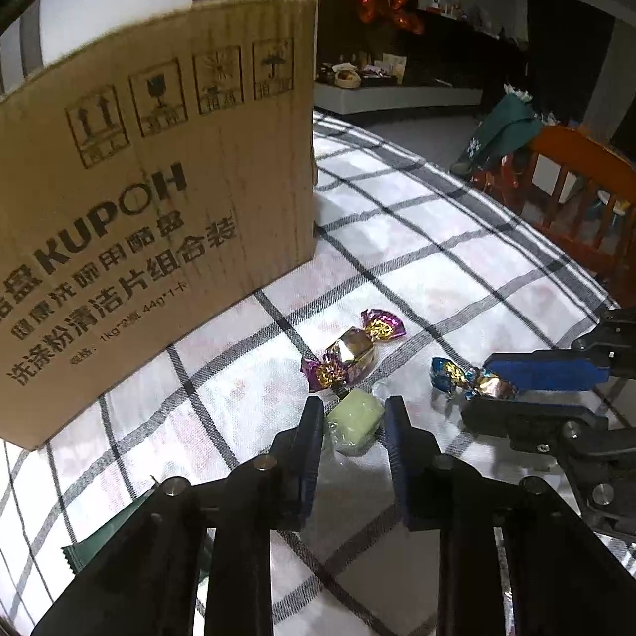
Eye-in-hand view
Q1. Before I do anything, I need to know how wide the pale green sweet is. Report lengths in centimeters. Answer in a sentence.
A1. Measured across, the pale green sweet comes to 2.7 centimetres.

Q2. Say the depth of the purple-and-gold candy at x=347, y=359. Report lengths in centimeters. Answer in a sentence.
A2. Seen from the camera, the purple-and-gold candy at x=347, y=359 lies at a depth of 13.4 centimetres.

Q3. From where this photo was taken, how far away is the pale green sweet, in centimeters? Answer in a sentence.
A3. The distance from the camera to the pale green sweet comes out to 12.1 centimetres.

